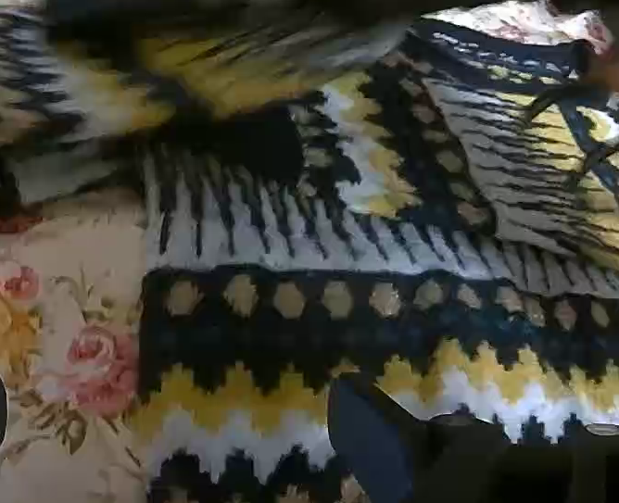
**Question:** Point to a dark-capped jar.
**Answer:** I can't tell, because I don't see any dark-capped jar.

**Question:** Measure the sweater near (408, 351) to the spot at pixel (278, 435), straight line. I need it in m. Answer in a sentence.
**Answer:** It comes to 0.050 m.

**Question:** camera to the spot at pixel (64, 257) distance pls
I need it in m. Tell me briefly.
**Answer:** 0.189 m from the camera.

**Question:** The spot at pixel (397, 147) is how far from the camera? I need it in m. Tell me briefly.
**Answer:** Estimated at 0.272 m.

